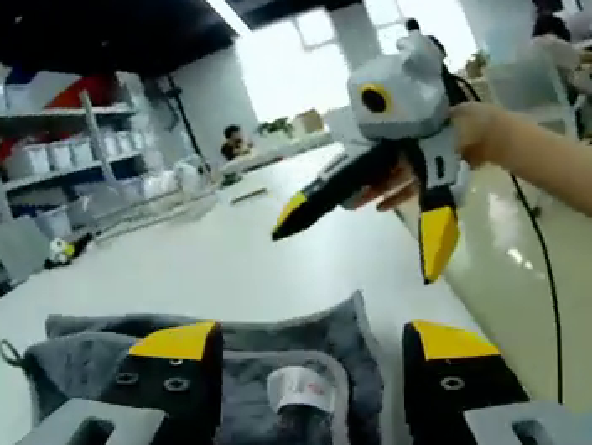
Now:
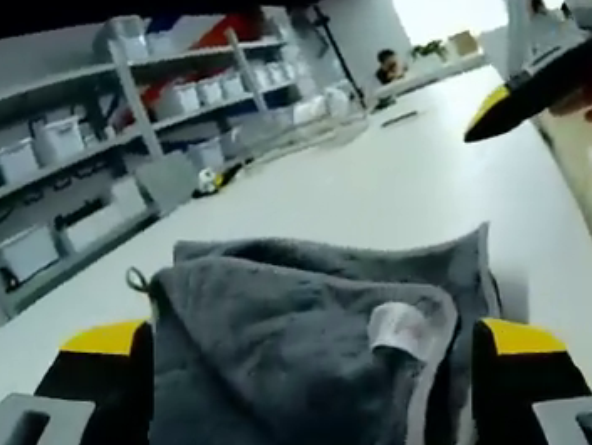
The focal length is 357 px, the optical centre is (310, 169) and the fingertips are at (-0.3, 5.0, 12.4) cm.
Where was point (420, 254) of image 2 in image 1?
[297, 324]
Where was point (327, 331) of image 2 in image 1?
[226, 399]
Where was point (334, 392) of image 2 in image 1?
out of view
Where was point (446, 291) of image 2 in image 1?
[330, 355]
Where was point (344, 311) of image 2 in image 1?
[235, 380]
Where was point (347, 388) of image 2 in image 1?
[268, 443]
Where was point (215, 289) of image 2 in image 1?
[100, 366]
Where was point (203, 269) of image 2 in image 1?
[85, 345]
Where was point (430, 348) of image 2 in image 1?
[332, 402]
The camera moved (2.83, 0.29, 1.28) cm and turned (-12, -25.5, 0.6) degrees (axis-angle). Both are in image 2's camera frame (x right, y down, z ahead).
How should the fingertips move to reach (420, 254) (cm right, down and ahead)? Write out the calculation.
Same point in image 1: (297, 324)
Lens distortion: too large to triangulate
Depth: about 25.8 cm
Right of the camera: about 8.3 cm
Down from the camera: about 6.4 cm
Offset = (right, down, depth) - fingertips = (8.3, 6.4, 25.8) - (-0.3, 5.0, 12.4) = (8.6, 1.4, 13.4) cm
Between the fingers? no
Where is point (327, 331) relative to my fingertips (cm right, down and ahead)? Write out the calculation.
Same point in image 1: (226, 399)
Lens distortion: too large to triangulate
Depth: about 20.2 cm
Right of the camera: about 1.0 cm
Down from the camera: about 9.9 cm
Offset = (right, down, depth) - fingertips = (1.0, 9.9, 20.2) - (-0.3, 5.0, 12.4) = (1.3, 4.9, 7.8) cm
Between the fingers? no
